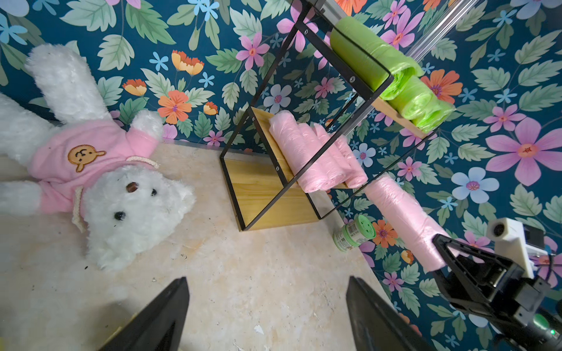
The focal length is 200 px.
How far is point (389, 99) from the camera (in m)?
0.28
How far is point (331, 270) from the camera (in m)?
0.53
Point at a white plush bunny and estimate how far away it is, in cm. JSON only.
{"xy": [92, 167], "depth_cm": 26.6}
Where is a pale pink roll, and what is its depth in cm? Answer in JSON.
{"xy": [284, 129], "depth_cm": 37.1}
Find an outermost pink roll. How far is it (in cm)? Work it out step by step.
Position in the image: (414, 225)
Edges: (397, 233), (423, 211)
Span in the image = sqrt((423 - 397)^2 + (233 - 211)^2) = 34 px
Physical span ≈ 4.9 cm
Distance from the camera = focal length * physical span / span in the image = 200 * 4.9 / 34 = 28.8 cm
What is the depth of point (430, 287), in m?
0.59
